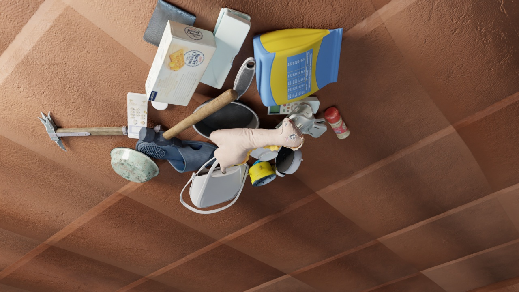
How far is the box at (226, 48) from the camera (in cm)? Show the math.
Endpoints: (237, 11), (212, 87)
True size: about 18.9 cm
Apparent size = sqrt((237 - 212)^2 + (87 - 11)^2) = 80 px
Focal length: about 370 px
Depth = focal length * true size / apparent size = 370 * 18.9 / 80 = 87.4 cm
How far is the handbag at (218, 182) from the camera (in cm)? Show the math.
Endpoints: (184, 185), (244, 185)
True size: about 18.5 cm
Apparent size = 244 - 184 = 60 px
Depth = focal length * true size / apparent size = 370 * 18.5 / 60 = 114.1 cm
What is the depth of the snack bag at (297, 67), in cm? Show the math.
Endpoints: (254, 55), (340, 55)
True size: about 20.7 cm
Apparent size = 340 - 254 = 86 px
Depth = focal length * true size / apparent size = 370 * 20.7 / 86 = 89.1 cm
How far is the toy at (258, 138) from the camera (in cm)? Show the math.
Endpoints: (214, 155), (298, 128)
True size: about 24.2 cm
Apparent size = sqrt((298 - 214)^2 + (155 - 128)^2) = 88 px
Depth = focal length * true size / apparent size = 370 * 24.2 / 88 = 101.8 cm
